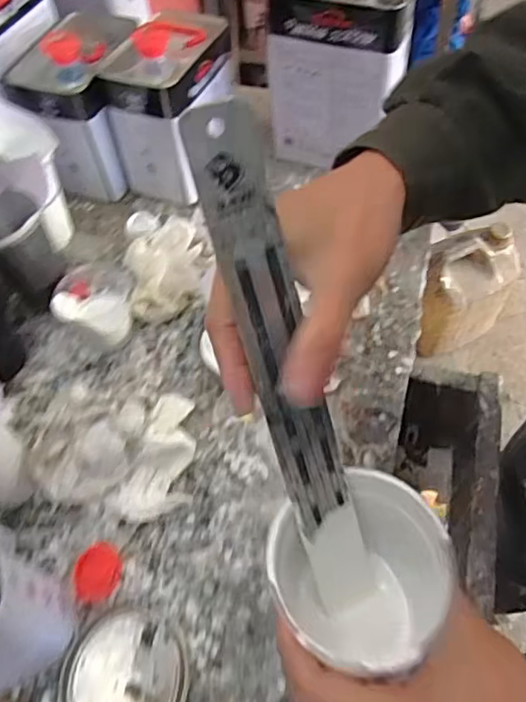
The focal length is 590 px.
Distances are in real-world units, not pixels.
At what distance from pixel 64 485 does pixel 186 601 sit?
148 mm

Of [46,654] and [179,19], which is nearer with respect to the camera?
[46,654]

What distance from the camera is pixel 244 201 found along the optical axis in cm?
24.3

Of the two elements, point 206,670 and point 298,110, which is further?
point 298,110

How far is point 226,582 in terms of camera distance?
1.819ft

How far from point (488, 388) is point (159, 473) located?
1.260 ft

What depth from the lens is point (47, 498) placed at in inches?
23.61

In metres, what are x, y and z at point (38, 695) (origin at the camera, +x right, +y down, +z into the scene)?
(-0.176, 0.262, 0.537)

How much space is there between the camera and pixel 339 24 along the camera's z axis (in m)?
0.602

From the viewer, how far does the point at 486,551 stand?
0.615 meters

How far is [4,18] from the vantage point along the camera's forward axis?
64.4 centimetres

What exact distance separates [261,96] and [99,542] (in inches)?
26.49

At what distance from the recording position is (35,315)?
71.9 cm

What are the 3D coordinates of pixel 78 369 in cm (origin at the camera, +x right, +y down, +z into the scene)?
(-20.2, 1.4, 66.9)

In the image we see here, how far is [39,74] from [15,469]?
42.9 cm

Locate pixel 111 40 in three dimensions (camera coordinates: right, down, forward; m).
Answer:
(-0.194, -0.395, 0.693)

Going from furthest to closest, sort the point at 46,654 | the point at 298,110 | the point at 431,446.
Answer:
1. the point at 431,446
2. the point at 298,110
3. the point at 46,654

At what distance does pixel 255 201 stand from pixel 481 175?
0.144 metres

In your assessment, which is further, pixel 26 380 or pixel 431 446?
pixel 431 446

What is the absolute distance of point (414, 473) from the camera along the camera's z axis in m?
0.805

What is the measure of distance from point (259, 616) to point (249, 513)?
79 millimetres

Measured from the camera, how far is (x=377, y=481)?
1.070 ft

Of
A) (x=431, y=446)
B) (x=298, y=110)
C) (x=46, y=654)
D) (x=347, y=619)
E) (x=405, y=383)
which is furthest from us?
(x=431, y=446)
